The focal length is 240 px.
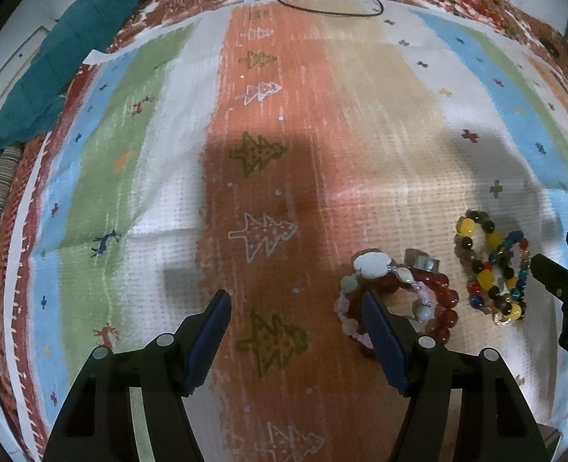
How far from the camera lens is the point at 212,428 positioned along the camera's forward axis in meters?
0.111

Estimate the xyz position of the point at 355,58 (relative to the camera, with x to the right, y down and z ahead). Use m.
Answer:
(0.074, -0.185, 0.200)

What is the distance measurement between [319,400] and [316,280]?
0.075m

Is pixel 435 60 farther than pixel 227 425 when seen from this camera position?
Yes

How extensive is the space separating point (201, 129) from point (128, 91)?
178 mm

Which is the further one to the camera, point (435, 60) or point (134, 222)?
point (435, 60)

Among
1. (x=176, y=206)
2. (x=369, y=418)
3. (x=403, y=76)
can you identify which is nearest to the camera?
(x=369, y=418)

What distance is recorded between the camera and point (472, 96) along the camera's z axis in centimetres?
17.4

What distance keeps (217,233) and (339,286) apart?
0.083 meters

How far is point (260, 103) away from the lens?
0.187 m

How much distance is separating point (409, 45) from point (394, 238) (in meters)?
0.269

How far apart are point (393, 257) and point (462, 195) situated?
0.260 feet

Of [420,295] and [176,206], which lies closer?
[420,295]

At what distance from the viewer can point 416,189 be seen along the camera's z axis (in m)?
0.150

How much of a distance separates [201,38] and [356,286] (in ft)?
1.197

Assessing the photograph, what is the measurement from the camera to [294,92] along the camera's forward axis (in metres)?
0.188

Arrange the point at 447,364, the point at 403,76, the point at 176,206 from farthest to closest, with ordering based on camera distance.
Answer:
the point at 403,76, the point at 176,206, the point at 447,364

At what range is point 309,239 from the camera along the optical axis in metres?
0.148

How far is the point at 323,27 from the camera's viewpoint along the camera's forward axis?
8.87 inches

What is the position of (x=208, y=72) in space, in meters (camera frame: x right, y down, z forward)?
(-0.085, -0.173, 0.213)

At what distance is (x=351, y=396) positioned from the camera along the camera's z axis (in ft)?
0.375

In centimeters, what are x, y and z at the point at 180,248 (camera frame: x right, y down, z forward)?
(-7.0, 1.2, 15.2)

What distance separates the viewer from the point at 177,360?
0.221 feet
